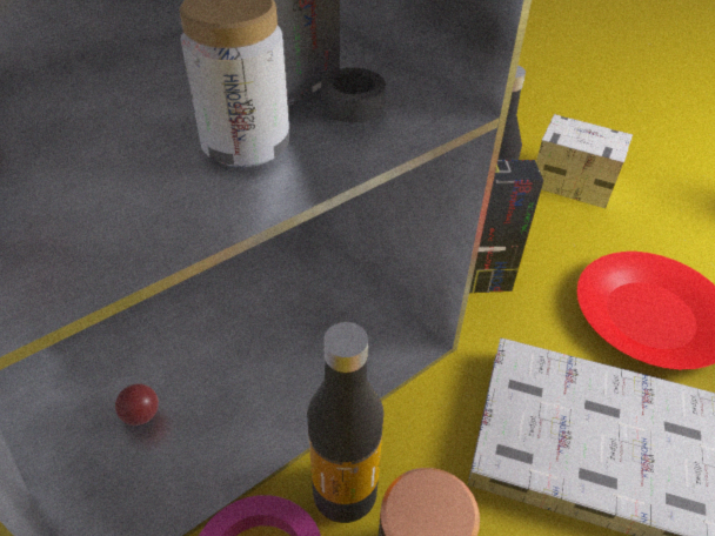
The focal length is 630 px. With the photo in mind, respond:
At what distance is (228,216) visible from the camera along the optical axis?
1.316 feet

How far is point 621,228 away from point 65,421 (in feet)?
2.36

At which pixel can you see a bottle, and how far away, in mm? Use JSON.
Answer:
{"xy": [345, 429], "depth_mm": 466}

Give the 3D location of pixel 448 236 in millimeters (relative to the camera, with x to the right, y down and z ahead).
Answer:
(89, -30, 611)

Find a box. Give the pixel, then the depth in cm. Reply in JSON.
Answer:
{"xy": [581, 160], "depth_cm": 85.3}

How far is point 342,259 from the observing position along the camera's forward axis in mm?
795

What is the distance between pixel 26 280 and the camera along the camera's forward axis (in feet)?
1.18

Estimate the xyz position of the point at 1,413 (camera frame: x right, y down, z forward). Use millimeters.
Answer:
(-353, 144, 637)

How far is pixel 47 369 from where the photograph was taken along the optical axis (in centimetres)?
67.3

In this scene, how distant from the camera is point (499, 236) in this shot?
2.305 feet

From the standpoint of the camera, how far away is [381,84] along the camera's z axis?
0.48 m

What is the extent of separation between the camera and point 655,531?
550mm

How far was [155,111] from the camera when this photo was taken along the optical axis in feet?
1.59

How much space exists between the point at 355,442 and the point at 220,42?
29.2 centimetres

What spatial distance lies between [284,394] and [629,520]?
1.130 feet

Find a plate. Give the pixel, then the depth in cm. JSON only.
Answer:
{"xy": [657, 309], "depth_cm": 75.0}

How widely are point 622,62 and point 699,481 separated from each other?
869 millimetres
